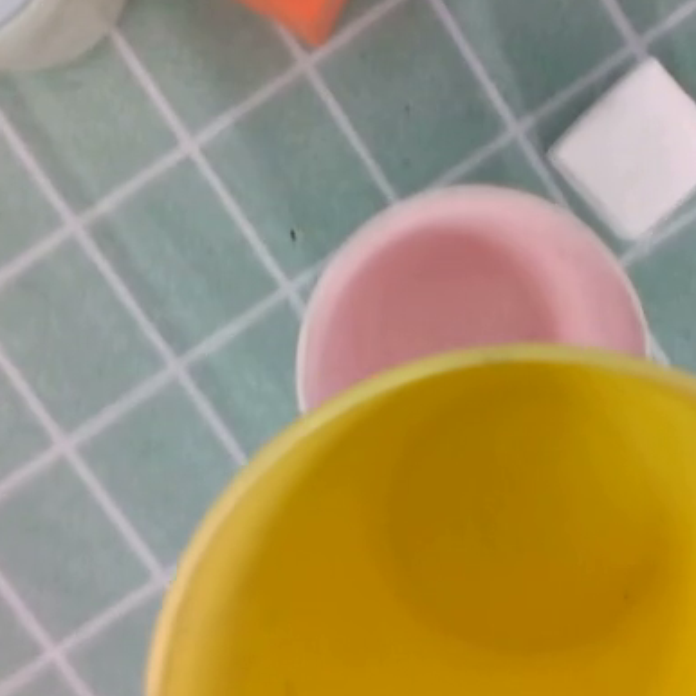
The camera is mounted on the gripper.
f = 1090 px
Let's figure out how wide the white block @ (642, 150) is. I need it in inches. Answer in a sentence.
A gripper closing on the white block @ (642, 150) needs an opening of about 1.6 inches.
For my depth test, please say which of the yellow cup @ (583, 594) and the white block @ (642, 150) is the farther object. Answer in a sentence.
For the yellow cup @ (583, 594) versus the white block @ (642, 150), the deeper object is the white block.
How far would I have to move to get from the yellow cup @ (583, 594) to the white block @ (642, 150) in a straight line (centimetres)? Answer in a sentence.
The direct distance between the yellow cup @ (583, 594) and the white block @ (642, 150) works out to 17.4 centimetres.
